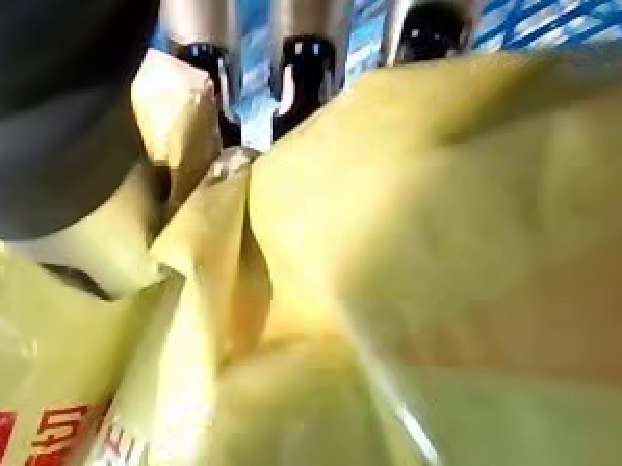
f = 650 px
depth to the spot at pixel x=533, y=248 ... 9.0 centimetres
the spot at pixel x=521, y=319 / the spot at pixel x=340, y=223 distance ... 2.8 centimetres
the spot at pixel x=521, y=319 depth (from camera) ... 8.7 centimetres
measured distance the spot at pixel x=242, y=460 to the spot at pixel x=383, y=458 ... 1.9 centimetres
viewer distance to the spot at pixel x=340, y=223 ... 10.0 centimetres
point-to-point distance the spot at pixel x=271, y=462–the spot at pixel x=323, y=157 ... 4.7 centimetres
the spot at pixel x=242, y=460 depth estimate ... 8.9 centimetres
